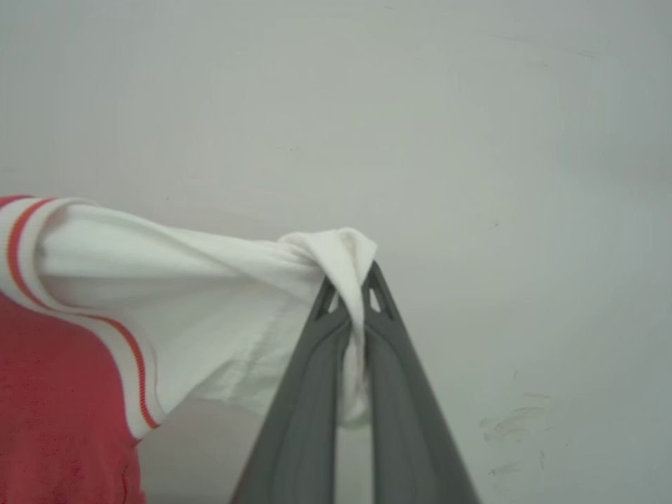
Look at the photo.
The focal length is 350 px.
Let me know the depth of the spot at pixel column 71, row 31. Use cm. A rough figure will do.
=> 29 cm
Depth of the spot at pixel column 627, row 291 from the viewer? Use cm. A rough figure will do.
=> 40 cm
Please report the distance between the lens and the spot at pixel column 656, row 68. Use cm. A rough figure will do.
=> 31 cm
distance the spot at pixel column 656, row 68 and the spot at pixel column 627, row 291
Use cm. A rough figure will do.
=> 25 cm
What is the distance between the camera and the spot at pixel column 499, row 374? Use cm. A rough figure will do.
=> 43 cm
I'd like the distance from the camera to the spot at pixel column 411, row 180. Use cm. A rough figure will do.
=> 34 cm
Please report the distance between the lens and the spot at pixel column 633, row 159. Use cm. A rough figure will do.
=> 34 cm
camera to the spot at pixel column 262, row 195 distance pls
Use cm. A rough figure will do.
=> 34 cm
